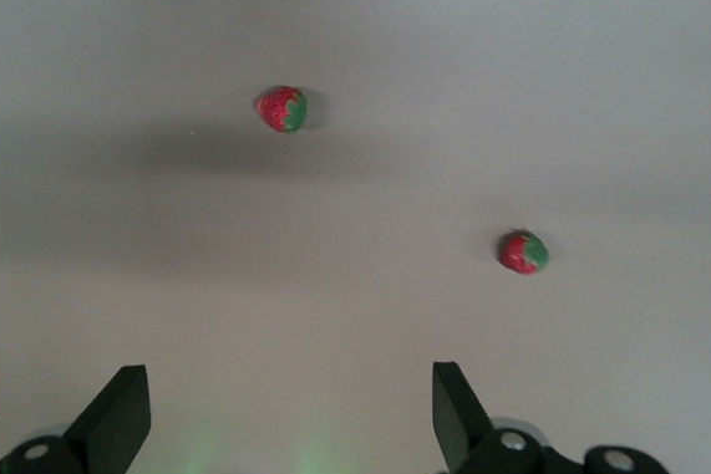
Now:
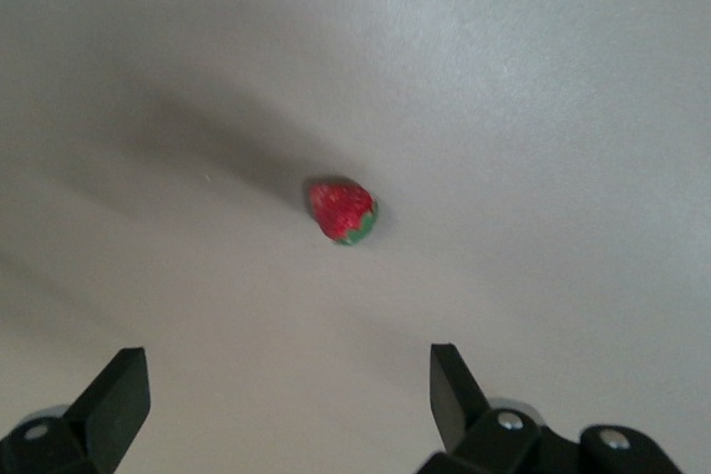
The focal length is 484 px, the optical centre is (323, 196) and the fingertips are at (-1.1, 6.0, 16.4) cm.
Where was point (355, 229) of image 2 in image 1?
[287, 116]
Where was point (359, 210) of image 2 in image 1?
[283, 102]
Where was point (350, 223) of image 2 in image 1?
[281, 114]
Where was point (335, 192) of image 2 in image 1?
[266, 98]
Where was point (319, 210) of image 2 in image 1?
[263, 116]
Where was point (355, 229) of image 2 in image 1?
[287, 116]
